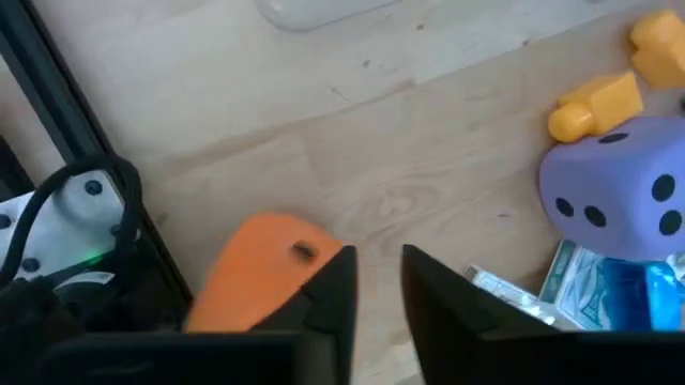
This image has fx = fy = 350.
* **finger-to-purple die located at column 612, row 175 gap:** 20.4 cm.
